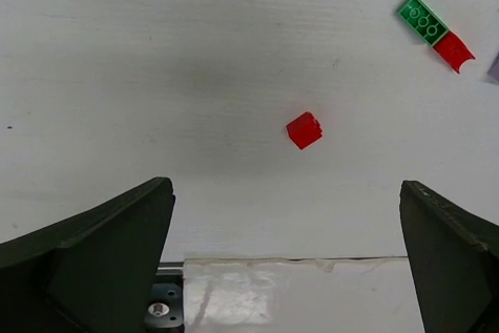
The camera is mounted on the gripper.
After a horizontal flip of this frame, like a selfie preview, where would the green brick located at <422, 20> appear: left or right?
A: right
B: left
B
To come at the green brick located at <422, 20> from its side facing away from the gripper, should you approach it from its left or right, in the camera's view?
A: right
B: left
A
